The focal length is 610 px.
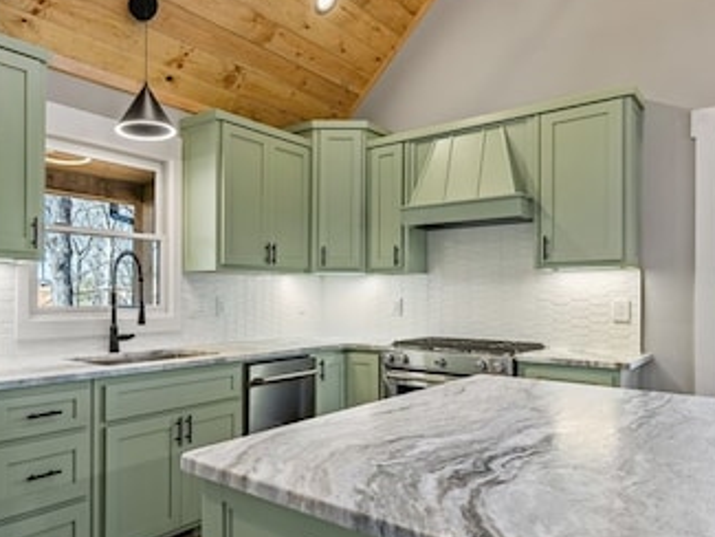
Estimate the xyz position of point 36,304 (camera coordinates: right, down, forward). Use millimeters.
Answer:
(-1672, 186, 2906)

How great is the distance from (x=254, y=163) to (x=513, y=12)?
1937 millimetres

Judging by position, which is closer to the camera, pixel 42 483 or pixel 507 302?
pixel 42 483

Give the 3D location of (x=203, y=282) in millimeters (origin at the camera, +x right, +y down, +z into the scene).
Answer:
(-1066, 98, 4034)

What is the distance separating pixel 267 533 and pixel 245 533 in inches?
2.2

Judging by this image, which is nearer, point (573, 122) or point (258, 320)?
point (573, 122)

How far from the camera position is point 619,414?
1.80 meters

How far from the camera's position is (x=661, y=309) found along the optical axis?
3819 mm

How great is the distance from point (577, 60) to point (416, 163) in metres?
1.09

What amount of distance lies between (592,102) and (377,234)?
4.81 feet

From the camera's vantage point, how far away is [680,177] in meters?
3.82

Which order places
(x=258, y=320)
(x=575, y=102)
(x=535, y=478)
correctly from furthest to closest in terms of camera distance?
1. (x=258, y=320)
2. (x=575, y=102)
3. (x=535, y=478)

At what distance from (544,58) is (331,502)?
3812 millimetres

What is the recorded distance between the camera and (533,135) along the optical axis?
3863mm

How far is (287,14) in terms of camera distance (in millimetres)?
3751

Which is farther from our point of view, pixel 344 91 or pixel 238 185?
pixel 344 91

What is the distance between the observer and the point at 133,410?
263 centimetres

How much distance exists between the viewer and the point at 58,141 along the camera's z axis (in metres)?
3.07

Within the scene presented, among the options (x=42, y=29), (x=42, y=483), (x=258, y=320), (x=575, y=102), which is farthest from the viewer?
(x=258, y=320)

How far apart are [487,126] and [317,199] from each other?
1.17 metres

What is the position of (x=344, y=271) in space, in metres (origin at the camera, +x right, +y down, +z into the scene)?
(-0.13, 0.03, 4.37)

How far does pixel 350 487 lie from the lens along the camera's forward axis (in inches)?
41.2

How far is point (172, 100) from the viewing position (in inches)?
147
